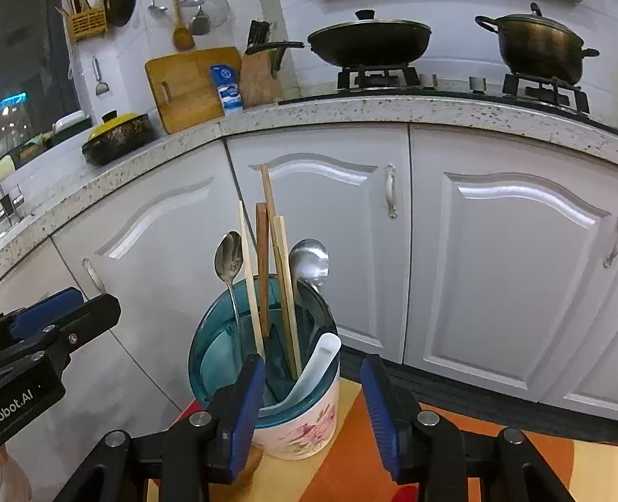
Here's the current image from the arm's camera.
Give me the direct distance from the spot at <367, 83> to the spot at <392, 259>. (in inches) Leave out the unit.

18.0

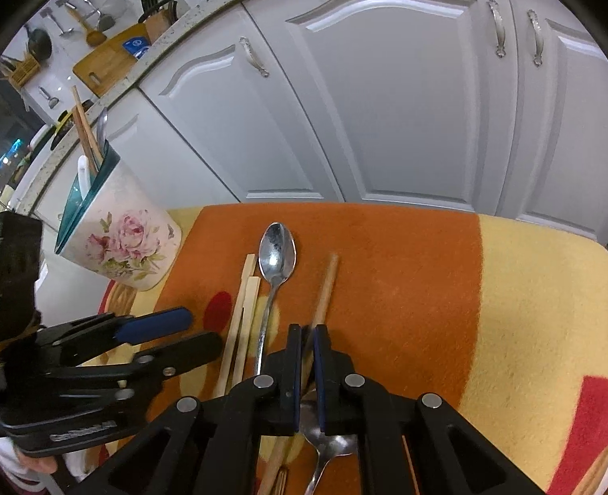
Give me the direct distance from the spot at <395, 232> to the spot at <365, 207>. (in inches) Leave out the unit.

1.2

